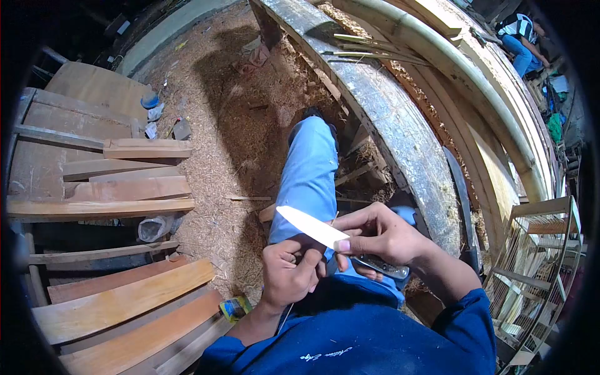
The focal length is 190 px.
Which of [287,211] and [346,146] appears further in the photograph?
[346,146]

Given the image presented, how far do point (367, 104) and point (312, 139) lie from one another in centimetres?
14.7

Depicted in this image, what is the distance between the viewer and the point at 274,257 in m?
0.227

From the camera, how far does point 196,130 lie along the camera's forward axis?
101.8cm

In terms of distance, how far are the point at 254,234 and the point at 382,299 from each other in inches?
26.31

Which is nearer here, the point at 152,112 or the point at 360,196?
the point at 360,196

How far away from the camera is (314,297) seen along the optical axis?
0.344 m

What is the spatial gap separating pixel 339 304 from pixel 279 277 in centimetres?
22.1

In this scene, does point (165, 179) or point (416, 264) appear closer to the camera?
point (416, 264)

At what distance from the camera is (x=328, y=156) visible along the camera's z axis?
428 millimetres

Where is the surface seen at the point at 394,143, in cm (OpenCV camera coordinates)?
(18.9, -9.5, 34.9)

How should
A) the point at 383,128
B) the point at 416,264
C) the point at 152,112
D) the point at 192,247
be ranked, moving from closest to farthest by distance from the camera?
1. the point at 416,264
2. the point at 383,128
3. the point at 192,247
4. the point at 152,112

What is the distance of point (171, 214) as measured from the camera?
85.1 centimetres

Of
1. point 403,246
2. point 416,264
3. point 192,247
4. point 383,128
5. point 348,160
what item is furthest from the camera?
point 192,247

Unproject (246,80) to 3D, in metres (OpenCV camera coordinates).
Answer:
(-0.353, -0.716, 1.066)

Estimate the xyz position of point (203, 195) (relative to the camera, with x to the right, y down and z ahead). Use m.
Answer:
(-0.521, 0.025, 0.935)

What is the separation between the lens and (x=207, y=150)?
99.2 cm

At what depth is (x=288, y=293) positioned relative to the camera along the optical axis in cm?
21.9

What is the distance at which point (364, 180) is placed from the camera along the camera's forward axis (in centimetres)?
81.7

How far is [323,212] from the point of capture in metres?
0.429

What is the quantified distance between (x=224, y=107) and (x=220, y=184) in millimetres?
495

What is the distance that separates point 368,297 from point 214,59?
5.767ft

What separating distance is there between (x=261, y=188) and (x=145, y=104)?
5.079 ft
